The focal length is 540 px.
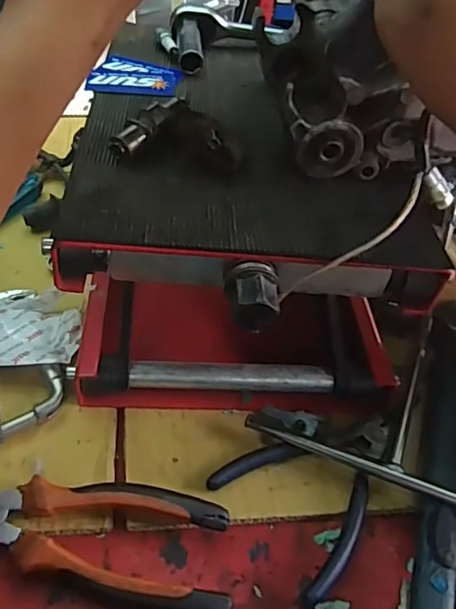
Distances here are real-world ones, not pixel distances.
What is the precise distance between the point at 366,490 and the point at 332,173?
20.8cm

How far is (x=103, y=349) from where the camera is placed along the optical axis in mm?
397

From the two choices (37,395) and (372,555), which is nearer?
(372,555)

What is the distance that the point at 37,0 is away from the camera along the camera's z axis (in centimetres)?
21.8

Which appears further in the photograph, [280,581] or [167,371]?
[167,371]

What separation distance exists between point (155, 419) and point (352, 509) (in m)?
0.143

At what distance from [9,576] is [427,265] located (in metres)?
0.308

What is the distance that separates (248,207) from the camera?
33.3cm

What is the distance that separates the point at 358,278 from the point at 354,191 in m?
0.062

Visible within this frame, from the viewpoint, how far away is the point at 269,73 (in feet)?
1.427

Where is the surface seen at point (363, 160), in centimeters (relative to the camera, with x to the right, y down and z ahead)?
(8.8, -9.6, 35.8)

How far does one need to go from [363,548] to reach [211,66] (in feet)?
1.292

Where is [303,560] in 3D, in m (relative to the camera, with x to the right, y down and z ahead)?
(0.045, 0.156, 0.355)

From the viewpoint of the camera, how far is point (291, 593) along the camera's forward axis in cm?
34.1

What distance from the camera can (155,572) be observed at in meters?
0.340

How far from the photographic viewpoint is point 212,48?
1.636 ft

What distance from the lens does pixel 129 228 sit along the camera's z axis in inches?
11.96

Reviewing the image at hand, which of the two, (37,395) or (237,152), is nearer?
(237,152)

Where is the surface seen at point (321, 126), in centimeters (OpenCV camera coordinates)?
(5.7, -11.1, 33.3)

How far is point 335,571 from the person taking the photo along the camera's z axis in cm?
33.9

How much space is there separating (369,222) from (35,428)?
0.267 m
